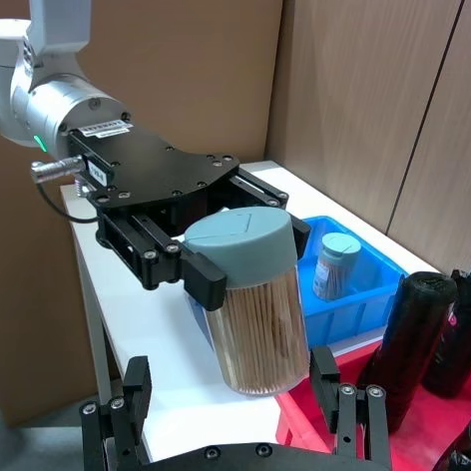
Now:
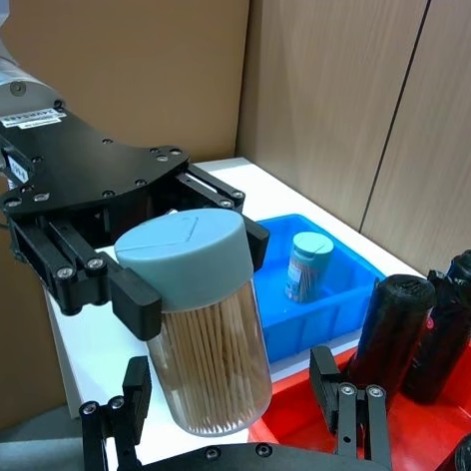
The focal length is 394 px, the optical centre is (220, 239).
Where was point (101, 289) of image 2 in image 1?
[176, 269]
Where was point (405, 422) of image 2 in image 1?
[427, 413]
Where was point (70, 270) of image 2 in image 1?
[153, 253]
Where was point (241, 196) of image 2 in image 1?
[286, 196]
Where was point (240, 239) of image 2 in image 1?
[288, 232]
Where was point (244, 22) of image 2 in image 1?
[276, 30]
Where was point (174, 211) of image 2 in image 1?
[225, 208]
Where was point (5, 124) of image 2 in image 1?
[85, 133]
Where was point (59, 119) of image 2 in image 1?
[127, 129]
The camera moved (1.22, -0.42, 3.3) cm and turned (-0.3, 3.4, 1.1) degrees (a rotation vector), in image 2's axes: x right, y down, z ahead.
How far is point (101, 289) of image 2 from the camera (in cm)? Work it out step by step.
Match in image 1: (176, 269)
Lens distortion: small
With the camera's turn undone = (176, 269) rotated by (0.3, -3.4, -1.1) degrees = (153, 268)
Parallax in x = 153 - 101 = 52 px
Pixels from centre = 153 - 220 = -67 px
Depth = (focal length * move right - pixels from centre * move ahead) / parallax = (394 * 1.22 - (-67) * 3.3) / 52 = (480.68 - (-221.1)) / 52 = 701.78 / 52 = 13.5 cm
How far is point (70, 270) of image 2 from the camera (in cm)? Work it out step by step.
Match in image 1: (153, 253)
Lens distortion: small
With the camera's turn undone = (153, 253) rotated by (0.3, -3.4, -1.1) degrees = (129, 253)
Parallax in x = 129 - 70 = 59 px
Pixels from centre = 129 - 220 = -91 px
Depth = (focal length * move right - pixels from centre * move ahead) / parallax = (394 * 1.22 - (-91) * 3.3) / 59 = (480.68 - (-300.3)) / 59 = 780.98 / 59 = 13.2 cm
